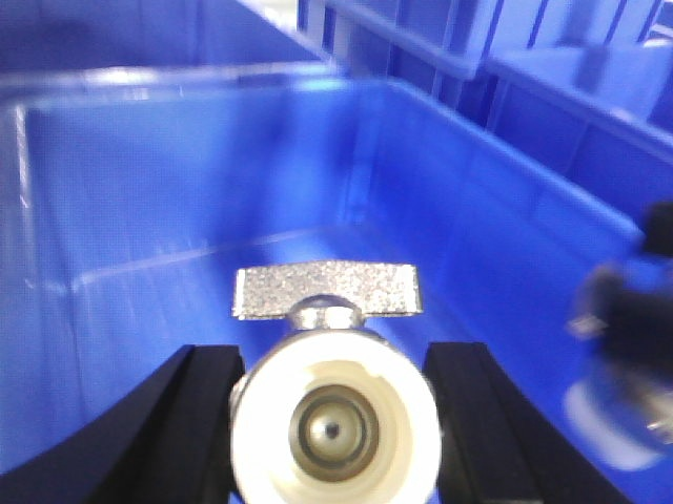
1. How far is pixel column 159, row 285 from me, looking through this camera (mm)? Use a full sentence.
Relative to the camera, pixel column 159, row 285 sits at a depth of 442 millimeters.
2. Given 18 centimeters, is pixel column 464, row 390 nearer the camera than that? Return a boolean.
True
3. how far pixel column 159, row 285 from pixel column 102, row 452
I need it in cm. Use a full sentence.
A straight line from pixel column 159, row 285 to pixel column 102, row 452 would be 38.7 centimeters long.
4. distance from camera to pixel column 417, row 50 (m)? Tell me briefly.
The depth of pixel column 417, row 50 is 0.615 meters.
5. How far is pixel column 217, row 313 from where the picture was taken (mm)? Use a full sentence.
The z-distance from the camera to pixel column 217, row 313 is 424 millimeters.
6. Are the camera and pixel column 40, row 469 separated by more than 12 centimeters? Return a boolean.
False
